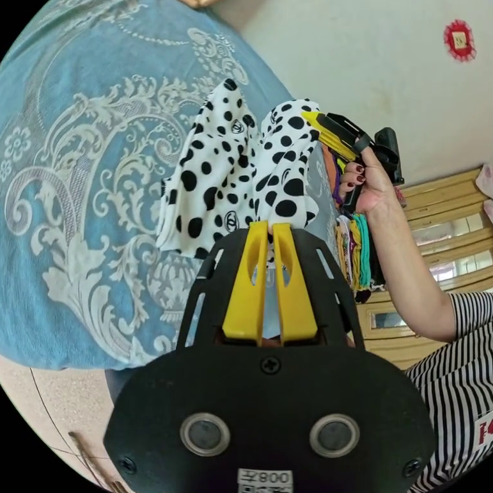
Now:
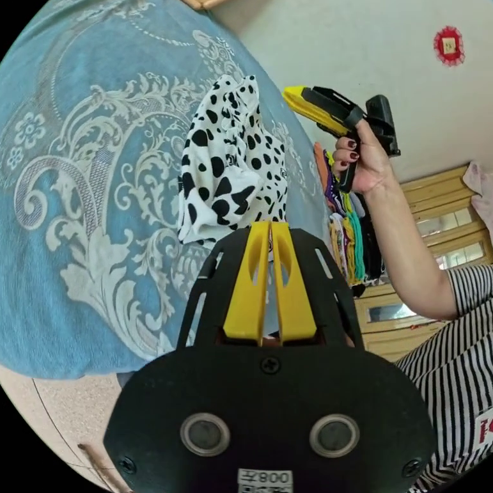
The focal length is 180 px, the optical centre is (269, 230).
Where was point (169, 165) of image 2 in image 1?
[151, 169]
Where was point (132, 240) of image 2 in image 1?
[108, 246]
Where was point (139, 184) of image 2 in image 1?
[117, 190]
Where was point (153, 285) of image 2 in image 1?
[127, 291]
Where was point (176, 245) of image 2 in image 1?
[153, 251]
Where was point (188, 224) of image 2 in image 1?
[167, 231]
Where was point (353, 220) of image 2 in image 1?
[360, 223]
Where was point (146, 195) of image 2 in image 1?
[124, 201]
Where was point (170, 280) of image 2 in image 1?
[145, 286]
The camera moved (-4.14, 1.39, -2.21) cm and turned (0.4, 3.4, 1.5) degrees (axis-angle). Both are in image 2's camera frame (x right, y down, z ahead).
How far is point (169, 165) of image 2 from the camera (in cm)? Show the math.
Same point in image 1: (151, 169)
Lens distortion: too large to triangulate
Estimated depth ≈ 24.3 cm
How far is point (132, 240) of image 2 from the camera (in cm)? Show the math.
Same point in image 1: (108, 246)
Lens distortion: too large to triangulate
Estimated depth ≈ 17.2 cm
